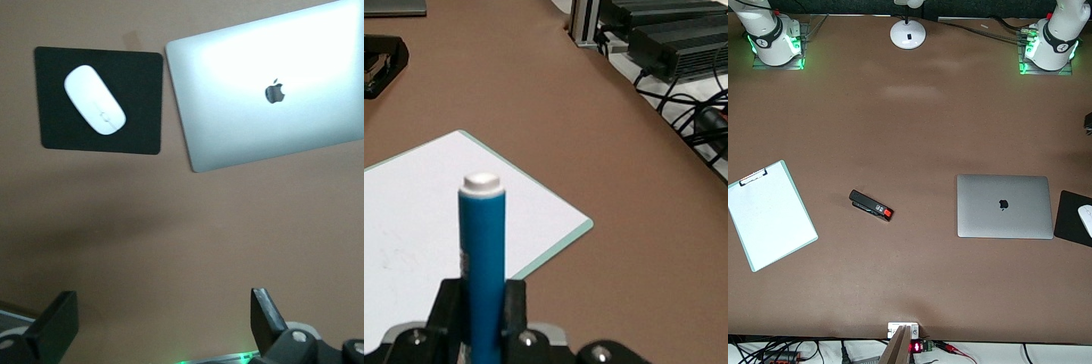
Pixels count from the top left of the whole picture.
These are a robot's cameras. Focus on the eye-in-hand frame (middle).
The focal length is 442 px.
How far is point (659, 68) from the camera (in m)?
0.734
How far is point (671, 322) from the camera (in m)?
0.352
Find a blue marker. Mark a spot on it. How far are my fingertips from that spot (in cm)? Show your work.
Where the fingertips would meet: pixel (485, 309), depth ≈ 16.4 cm
Blue marker: pixel (484, 262), depth ≈ 14.5 cm
Forward = object depth − fingertip depth = 14.5 − 16.4 = -1.9 cm
Right of the fingertips ≈ 0.1 cm
Down from the fingertips ≈ -2.2 cm
Straight-line distance = √(forward² + right² + down²) = √((-1.9)² + 0.1² + (-2.2)²) = 2.9 cm
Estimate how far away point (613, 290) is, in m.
0.374
